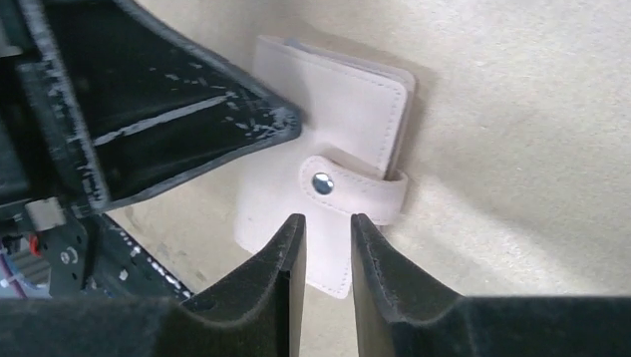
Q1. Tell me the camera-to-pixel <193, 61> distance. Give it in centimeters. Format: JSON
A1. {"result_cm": 14.7}

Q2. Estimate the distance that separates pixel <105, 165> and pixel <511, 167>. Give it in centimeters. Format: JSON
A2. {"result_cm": 14.4}

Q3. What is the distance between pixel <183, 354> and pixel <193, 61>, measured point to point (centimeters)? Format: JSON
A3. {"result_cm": 12.4}

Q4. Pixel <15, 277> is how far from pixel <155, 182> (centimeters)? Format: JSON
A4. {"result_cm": 36.3}

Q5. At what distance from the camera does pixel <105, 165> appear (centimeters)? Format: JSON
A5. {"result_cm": 14.1}

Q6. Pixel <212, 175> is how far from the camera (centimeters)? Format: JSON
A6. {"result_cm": 25.2}

